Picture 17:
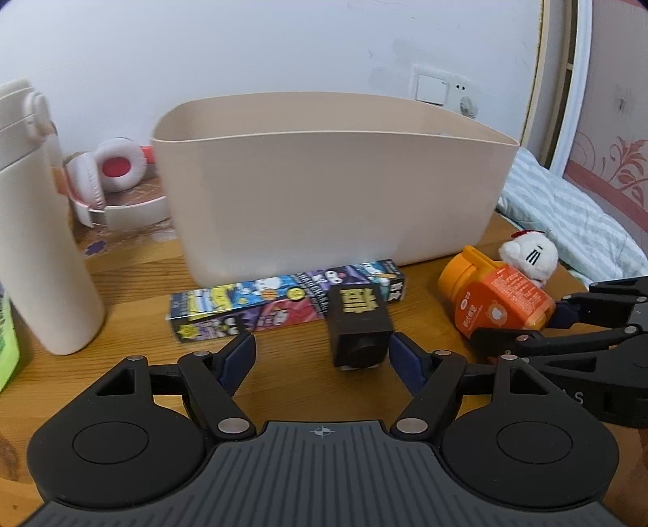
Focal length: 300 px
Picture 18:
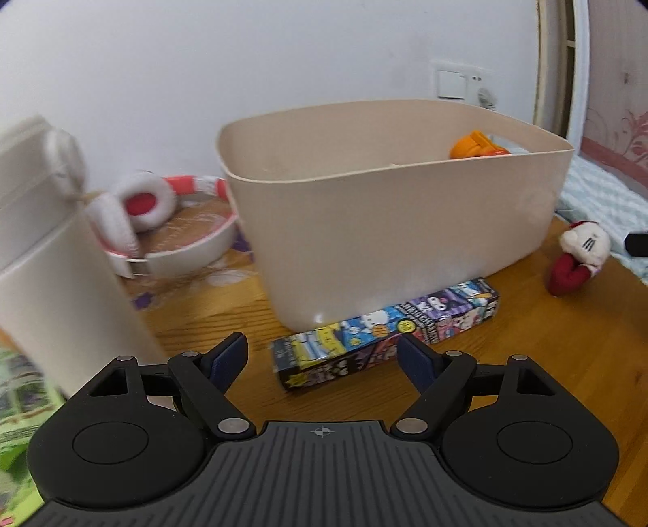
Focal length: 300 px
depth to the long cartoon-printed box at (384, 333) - 17.0 cm
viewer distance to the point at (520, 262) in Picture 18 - 24.7 cm
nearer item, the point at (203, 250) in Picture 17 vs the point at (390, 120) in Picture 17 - the point at (203, 250) in Picture 17
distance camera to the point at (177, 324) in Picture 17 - 16.5 cm
